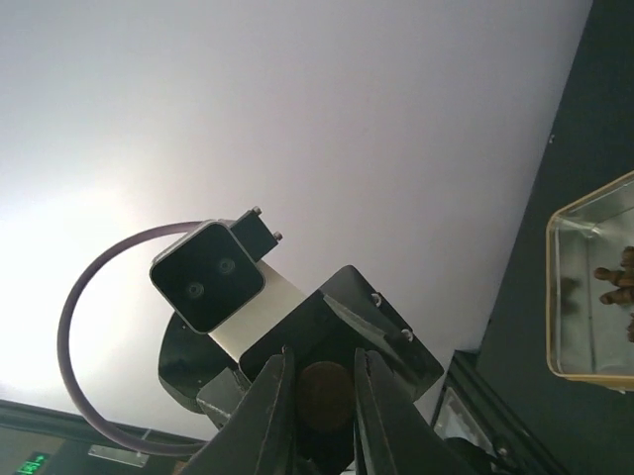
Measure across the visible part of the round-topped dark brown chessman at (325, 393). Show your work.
Physical size ≈ 1.5 cm
Edges: (325, 361), (325, 432)
Apparent size = 432 − 361 = 71 px
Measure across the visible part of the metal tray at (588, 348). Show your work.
Physical size ≈ 18.6 cm
Edges: (589, 194), (589, 381)
Apparent size = 381 − 194 = 187 px
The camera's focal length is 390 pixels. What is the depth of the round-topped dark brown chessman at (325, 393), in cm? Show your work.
Distance = focal length × physical size / apparent size = 390 × 1.5 / 71 = 8.2 cm
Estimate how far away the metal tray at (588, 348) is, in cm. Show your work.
Distance = focal length × physical size / apparent size = 390 × 18.6 / 187 = 38.8 cm
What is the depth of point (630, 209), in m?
0.401
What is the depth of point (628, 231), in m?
0.402
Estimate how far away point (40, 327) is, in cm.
69.5
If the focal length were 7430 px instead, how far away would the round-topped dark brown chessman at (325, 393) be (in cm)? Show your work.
Distance = focal length × physical size / apparent size = 7430 × 1.5 / 71 = 157.0 cm
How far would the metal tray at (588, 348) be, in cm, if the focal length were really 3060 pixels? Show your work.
Distance = focal length × physical size / apparent size = 3060 × 18.6 / 187 = 304.4 cm
